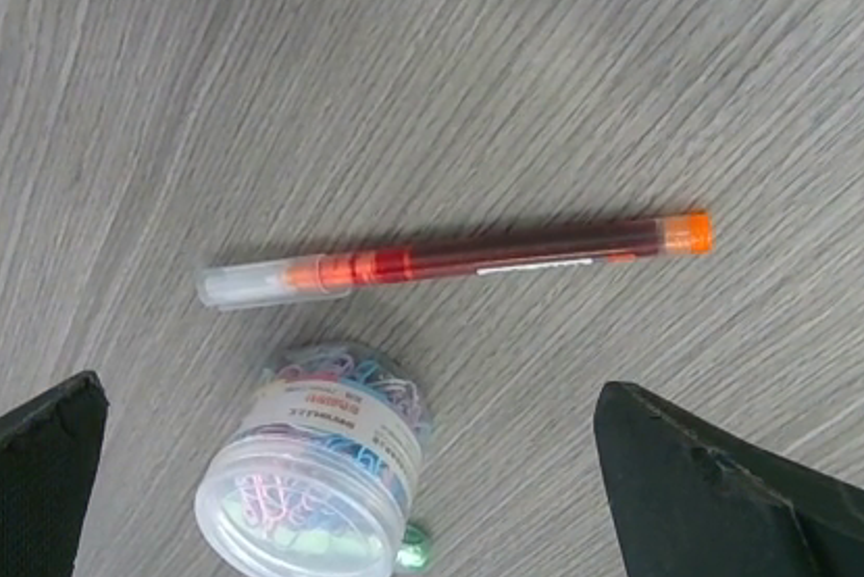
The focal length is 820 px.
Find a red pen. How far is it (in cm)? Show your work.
Position in the image: (302, 278)
Opposite edges: (198, 290), (711, 229)
Span in the image = sqrt((711 - 198)**2 + (290 - 229)**2) = 517 px
Actual span ~ 14.2 cm
Depth = focal length * actual span / span in the image = 820 * 14.2 / 517 = 22.5 cm
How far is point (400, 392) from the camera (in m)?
0.249
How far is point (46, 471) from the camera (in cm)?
12.1
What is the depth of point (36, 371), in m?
0.298
